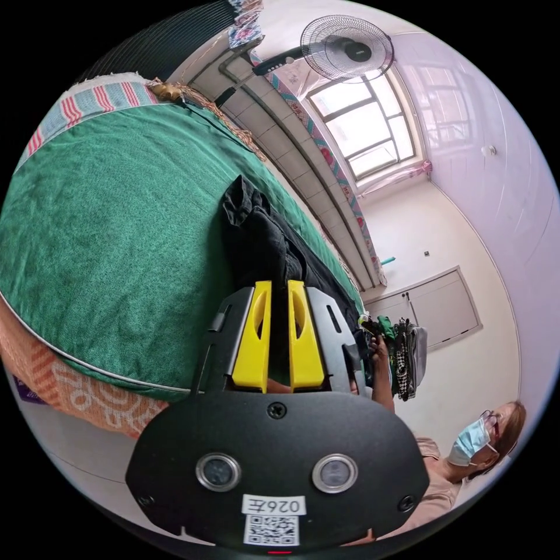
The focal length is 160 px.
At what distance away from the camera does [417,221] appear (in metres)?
3.58

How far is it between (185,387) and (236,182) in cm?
61.3

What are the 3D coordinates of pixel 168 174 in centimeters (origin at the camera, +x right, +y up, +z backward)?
(-27.5, 27.1, -29.0)

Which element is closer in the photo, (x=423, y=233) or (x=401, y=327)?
(x=401, y=327)

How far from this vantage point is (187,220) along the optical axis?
314 millimetres

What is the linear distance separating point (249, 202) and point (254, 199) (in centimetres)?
5.2

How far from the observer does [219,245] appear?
14.71 inches

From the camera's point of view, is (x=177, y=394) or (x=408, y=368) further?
(x=408, y=368)

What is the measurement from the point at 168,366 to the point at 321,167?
6.787 ft

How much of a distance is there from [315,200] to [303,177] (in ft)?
1.22

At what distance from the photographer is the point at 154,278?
0.22m

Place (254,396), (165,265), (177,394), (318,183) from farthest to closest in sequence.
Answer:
(318,183) → (165,265) → (177,394) → (254,396)

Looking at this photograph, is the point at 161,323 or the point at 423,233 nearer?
the point at 161,323

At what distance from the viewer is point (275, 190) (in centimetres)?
79.0

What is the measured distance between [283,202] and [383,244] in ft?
14.47

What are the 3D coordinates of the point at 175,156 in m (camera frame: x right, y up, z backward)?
(-0.297, 0.366, -0.318)

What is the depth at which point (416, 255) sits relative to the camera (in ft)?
11.21

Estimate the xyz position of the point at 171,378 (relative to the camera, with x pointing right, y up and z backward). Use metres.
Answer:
(-0.160, -0.135, -0.185)

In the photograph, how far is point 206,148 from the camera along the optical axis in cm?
44.6

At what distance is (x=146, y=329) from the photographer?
183 millimetres

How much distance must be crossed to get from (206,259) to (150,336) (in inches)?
7.71

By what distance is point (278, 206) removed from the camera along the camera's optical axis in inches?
31.59

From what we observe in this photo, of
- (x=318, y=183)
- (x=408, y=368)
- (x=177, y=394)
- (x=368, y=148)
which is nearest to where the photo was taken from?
(x=177, y=394)
